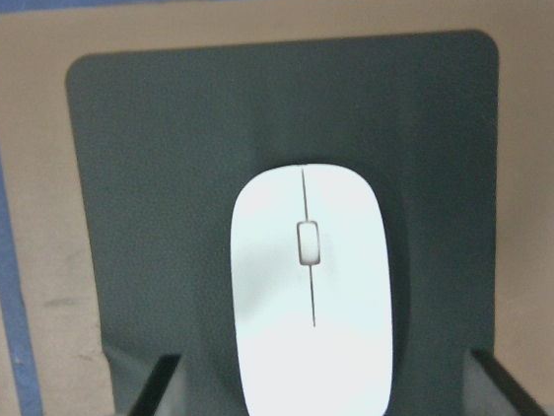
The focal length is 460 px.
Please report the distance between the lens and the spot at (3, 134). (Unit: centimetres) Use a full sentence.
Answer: The spot at (3, 134) sits 17.5 cm from the camera.
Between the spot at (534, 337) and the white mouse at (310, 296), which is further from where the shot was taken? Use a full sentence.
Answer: Of the two, the white mouse at (310, 296) and the spot at (534, 337), the farther is the spot at (534, 337).
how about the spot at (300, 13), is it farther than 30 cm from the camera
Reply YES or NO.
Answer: NO
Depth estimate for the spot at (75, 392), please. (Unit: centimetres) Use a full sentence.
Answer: Seen from the camera, the spot at (75, 392) lies at a depth of 19.7 cm.
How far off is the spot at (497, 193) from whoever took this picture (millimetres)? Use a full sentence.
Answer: From the lens, the spot at (497, 193) is about 180 mm away.
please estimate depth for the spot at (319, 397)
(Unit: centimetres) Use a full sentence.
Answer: From where the picture was taken, the spot at (319, 397) is about 17.5 cm away.
